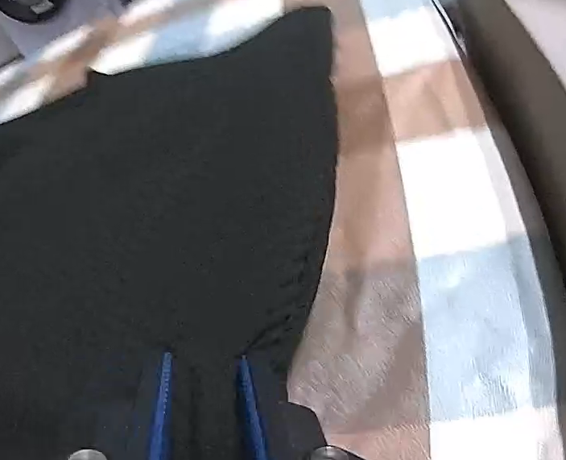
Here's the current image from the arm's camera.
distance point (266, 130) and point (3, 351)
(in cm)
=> about 17.0cm
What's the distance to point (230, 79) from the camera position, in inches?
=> about 11.7in
